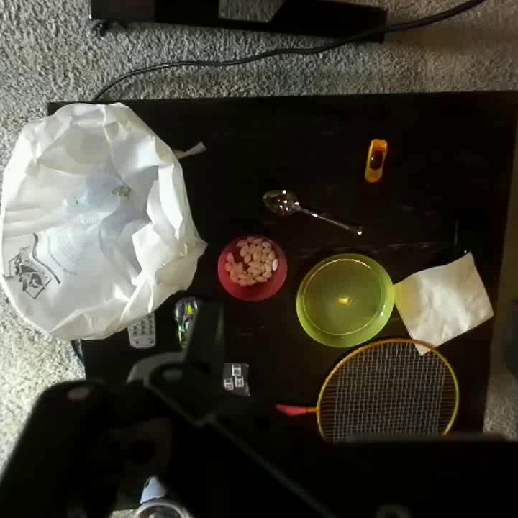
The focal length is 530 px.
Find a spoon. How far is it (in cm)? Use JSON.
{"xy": [288, 206], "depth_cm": 92.7}
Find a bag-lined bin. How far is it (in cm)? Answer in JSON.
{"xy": [31, 183], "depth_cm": 78.2}
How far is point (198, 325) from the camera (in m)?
0.144
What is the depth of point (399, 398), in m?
1.077
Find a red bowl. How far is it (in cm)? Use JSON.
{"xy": [253, 294], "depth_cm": 96.8}
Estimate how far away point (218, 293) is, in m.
0.971
